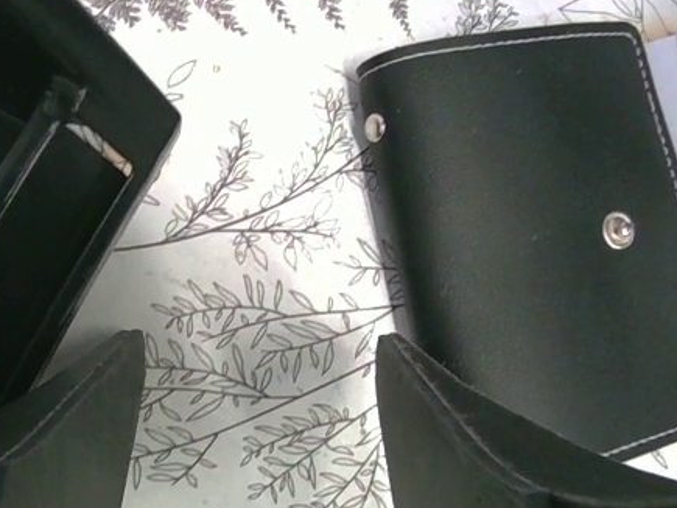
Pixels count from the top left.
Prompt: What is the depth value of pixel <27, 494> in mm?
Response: ~74 millimeters.

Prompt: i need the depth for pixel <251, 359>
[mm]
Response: ~155 millimeters.

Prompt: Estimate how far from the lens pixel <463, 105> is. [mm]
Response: ~161 millimeters.

